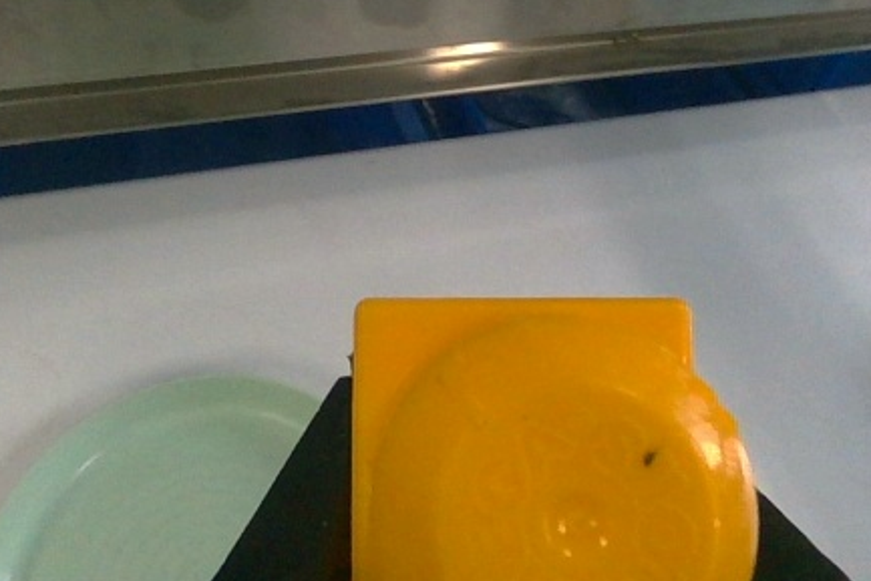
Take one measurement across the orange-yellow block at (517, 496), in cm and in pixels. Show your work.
Actual size ≈ 3.3 cm
Edge pixels: (355, 496), (755, 496)
Size in the image = 755 - 355 = 400 px
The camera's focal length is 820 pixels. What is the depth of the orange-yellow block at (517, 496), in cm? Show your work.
Distance = focal length * actual size / size in the image = 820 * 3.3 / 400 = 6.8 cm
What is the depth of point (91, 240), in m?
0.435
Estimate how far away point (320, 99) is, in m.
0.394
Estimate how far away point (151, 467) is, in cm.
35.8
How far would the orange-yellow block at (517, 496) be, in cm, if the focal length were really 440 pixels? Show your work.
Distance = focal length * actual size / size in the image = 440 * 3.3 / 400 = 3.6 cm
